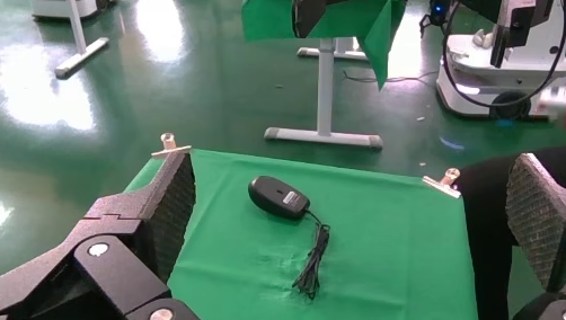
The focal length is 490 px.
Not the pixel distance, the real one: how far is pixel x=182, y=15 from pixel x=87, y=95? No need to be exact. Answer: 128 centimetres
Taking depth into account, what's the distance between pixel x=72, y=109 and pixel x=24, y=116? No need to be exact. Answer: 22 centimetres
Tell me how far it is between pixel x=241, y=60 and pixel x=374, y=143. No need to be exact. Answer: 121 centimetres
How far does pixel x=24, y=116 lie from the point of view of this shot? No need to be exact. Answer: 255 centimetres
